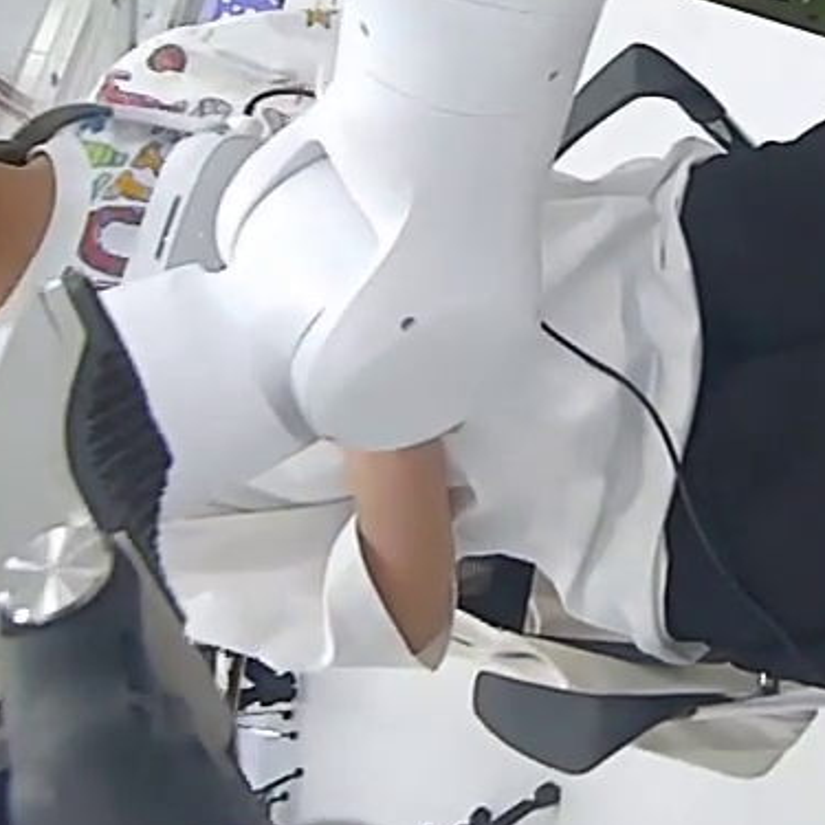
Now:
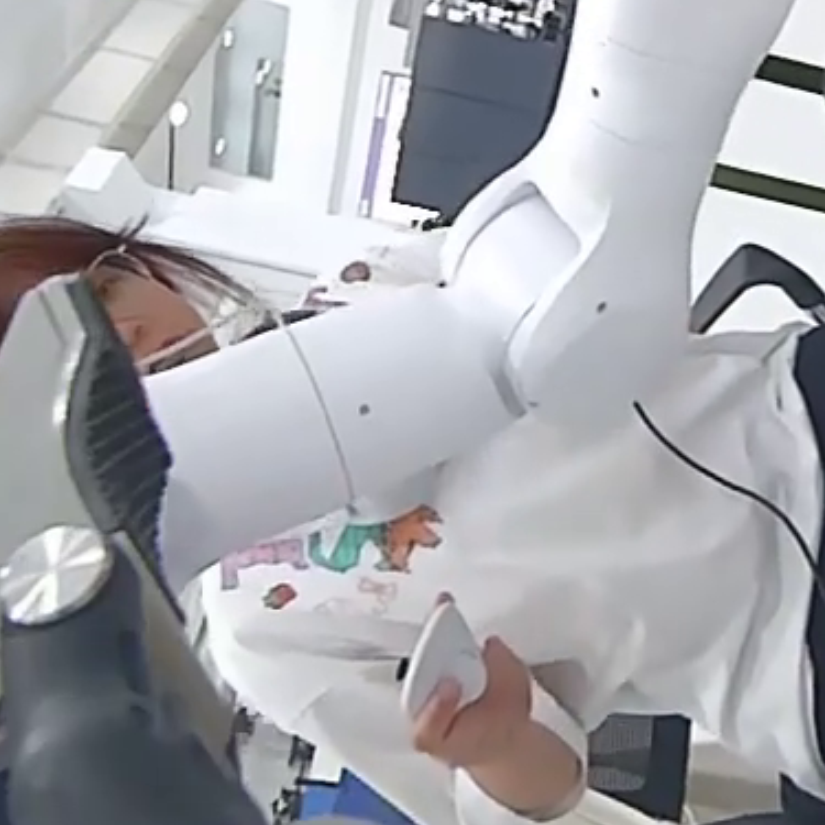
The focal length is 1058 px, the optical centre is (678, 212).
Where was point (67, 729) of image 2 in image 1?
on the gripper
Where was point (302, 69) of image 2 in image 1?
out of view
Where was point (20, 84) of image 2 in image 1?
out of view
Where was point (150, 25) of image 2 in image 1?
out of view
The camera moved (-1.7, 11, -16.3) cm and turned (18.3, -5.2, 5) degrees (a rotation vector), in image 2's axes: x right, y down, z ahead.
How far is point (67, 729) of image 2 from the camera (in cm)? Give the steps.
Match in image 1: it moves with the camera, so can't triangulate
Estimated depth ≈ 6.9 cm
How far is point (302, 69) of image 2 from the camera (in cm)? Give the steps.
Match in image 1: out of view, so can't triangulate
Estimated depth ≈ 644.6 cm
